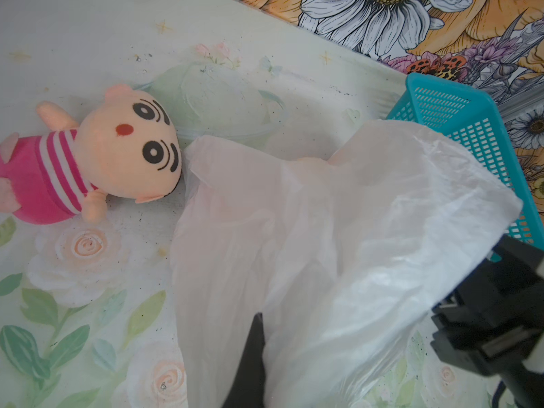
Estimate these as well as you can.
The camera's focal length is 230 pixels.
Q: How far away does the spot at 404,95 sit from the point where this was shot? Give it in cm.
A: 42.9 centimeters
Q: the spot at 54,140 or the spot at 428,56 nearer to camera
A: the spot at 54,140
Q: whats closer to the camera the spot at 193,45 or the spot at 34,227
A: the spot at 34,227
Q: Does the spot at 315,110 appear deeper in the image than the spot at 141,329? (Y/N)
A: Y
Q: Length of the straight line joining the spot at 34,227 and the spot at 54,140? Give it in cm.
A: 10.1 centimeters
